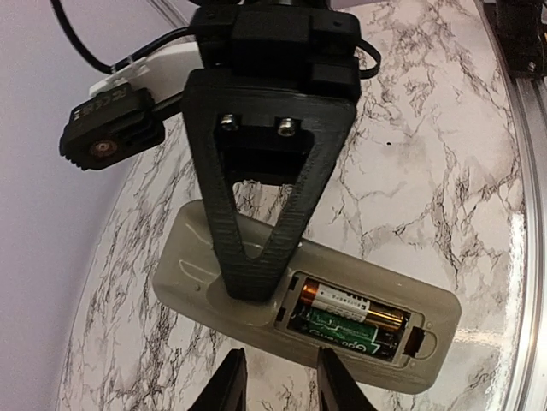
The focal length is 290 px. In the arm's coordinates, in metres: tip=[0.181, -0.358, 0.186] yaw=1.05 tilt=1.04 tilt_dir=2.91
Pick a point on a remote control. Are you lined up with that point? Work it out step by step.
Remote control: pixel (214, 278)
Spot straight below the gripper: (294, 362)
Gap right in the picture ~ -0.021 m
Gap up in the picture ~ 0.030 m
Picture right, in the arm's axes = (cos(yaw), sin(yaw)) = (cos(1.05), sin(1.05)) = (0.498, 0.867)
Picture up, in the arm's axes = (-sin(yaw), cos(yaw)) = (-0.867, 0.498)
Move = gap right * picture right + gap up * picture up = -0.021 * (0.498, 0.867) + 0.030 * (-0.867, 0.498) = (-0.036, -0.003) m
Target = tip + move = (0.181, -0.358) + (-0.036, -0.003) = (0.145, -0.361) m
Length of the move = sqrt((-0.036)**2 + (-0.003)**2) = 0.036 m
Lined up (within 0.02 m)? 0.036 >= 0.02, so no
